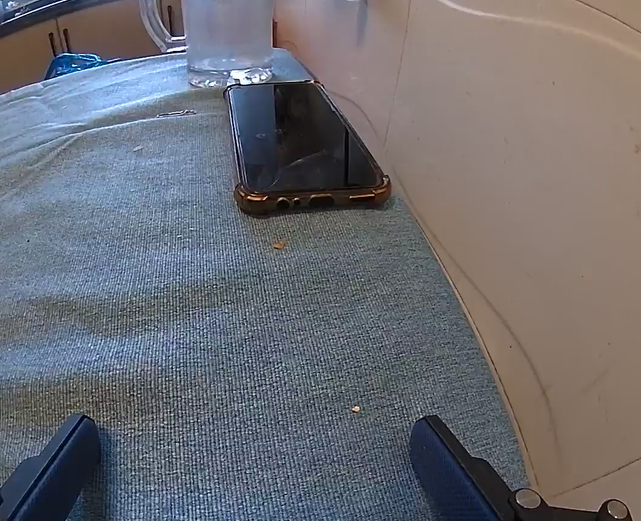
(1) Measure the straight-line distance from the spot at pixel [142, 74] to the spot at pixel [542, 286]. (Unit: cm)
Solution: 41.5cm
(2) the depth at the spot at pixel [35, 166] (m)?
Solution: 0.195m
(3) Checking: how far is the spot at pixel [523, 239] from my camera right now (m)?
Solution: 0.272m
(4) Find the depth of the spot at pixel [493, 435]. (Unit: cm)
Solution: 11.5cm
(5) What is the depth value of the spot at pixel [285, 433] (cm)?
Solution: 10.8cm
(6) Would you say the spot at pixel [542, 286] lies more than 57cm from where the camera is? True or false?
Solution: False
